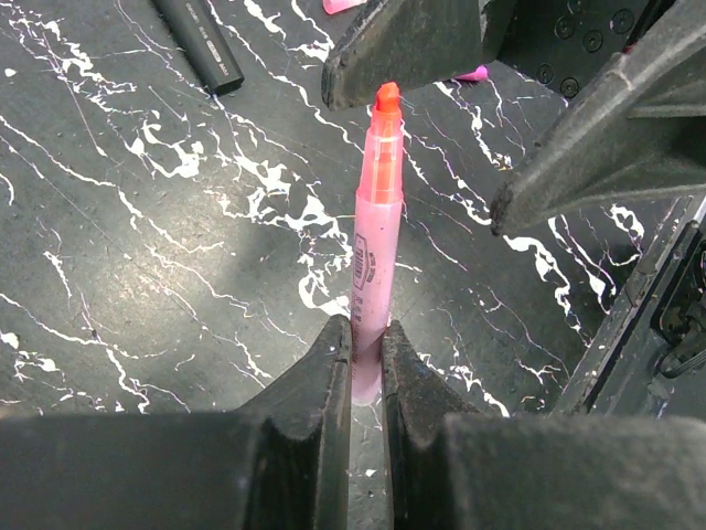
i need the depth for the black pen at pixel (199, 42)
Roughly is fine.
about 30 cm
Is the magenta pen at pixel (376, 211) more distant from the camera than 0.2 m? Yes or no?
no
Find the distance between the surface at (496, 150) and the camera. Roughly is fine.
about 39 cm
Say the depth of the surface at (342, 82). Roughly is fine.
about 12 cm
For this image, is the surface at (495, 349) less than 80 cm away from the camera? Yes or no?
yes
